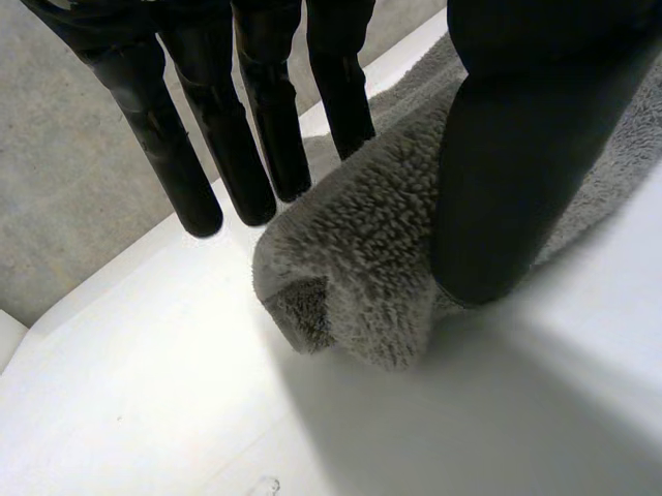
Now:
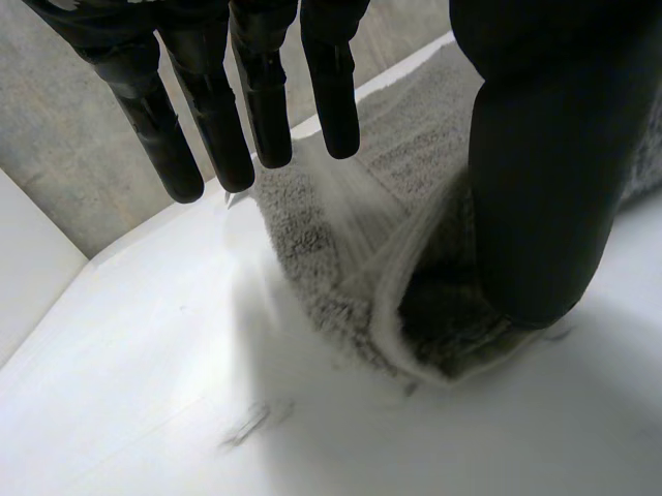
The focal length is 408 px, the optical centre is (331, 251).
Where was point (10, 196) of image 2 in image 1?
out of view
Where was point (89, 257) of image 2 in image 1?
[28, 325]
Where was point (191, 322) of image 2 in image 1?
[127, 437]
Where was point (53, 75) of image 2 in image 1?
out of view
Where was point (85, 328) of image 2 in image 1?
[24, 431]
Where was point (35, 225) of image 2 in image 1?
out of view
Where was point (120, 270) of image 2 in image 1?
[59, 352]
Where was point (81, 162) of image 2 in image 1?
[7, 231]
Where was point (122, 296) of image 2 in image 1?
[61, 390]
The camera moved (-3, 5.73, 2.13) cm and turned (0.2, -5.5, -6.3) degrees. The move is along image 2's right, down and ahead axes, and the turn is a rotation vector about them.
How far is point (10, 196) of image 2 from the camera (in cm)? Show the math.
In image 1: out of view, so can't triangulate
Depth by eye ≈ 55.1 cm
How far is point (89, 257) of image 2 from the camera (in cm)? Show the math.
In image 1: (28, 325)
Lens distortion: small
Corrected for the turn = (28, 325) rotated by (-0.2, 5.5, 6.3) degrees = (79, 292)
Parallax in y = 292 − 257 = 35 px
Pixels from centre = 292 − 251 = 41 px
Depth = (focal length × move down − pixels from centre × move ahead) / parallax = (408 × 5.73 − 41 × 2.13) / 35 = (2337.84 − 87.33) / 35 = 2250.51 / 35 = 64.3 cm
